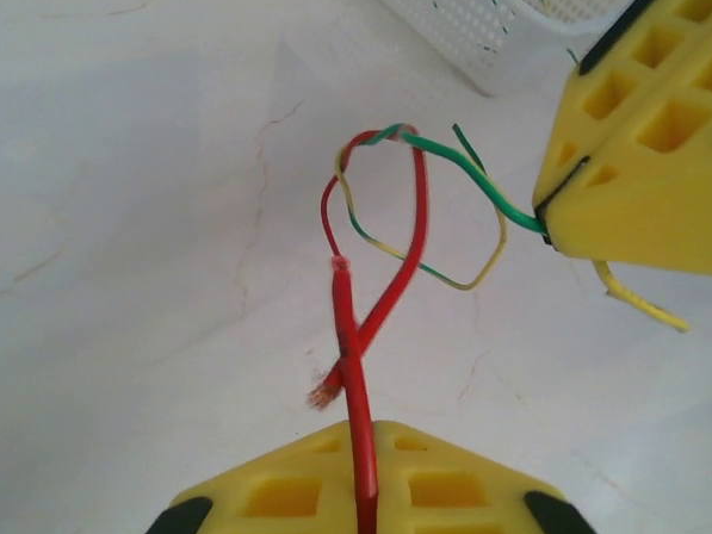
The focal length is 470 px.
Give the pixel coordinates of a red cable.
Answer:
(358,378)

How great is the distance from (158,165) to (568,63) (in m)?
0.52

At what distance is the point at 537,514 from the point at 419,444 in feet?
0.08

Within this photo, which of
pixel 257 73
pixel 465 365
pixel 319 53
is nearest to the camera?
pixel 465 365

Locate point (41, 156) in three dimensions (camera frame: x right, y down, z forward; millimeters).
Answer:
(-203, -71, 302)

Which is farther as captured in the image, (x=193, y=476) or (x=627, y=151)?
(x=193, y=476)

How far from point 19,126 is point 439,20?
1.262 feet

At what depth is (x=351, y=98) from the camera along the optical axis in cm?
42.6

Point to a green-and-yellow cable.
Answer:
[488,190]

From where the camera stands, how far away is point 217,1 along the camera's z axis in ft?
1.48

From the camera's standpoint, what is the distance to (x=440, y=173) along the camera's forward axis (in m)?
0.40

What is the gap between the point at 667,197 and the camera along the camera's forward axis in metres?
0.09

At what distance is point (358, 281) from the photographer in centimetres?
31.9

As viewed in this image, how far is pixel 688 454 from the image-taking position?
31.6 cm

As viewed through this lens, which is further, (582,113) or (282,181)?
(282,181)

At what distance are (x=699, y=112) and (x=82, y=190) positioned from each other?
31.8 centimetres

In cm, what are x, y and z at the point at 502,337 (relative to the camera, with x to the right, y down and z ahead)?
(10.3, 5.0, 32.6)

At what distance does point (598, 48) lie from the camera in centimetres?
11.1

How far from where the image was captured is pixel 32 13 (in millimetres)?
370
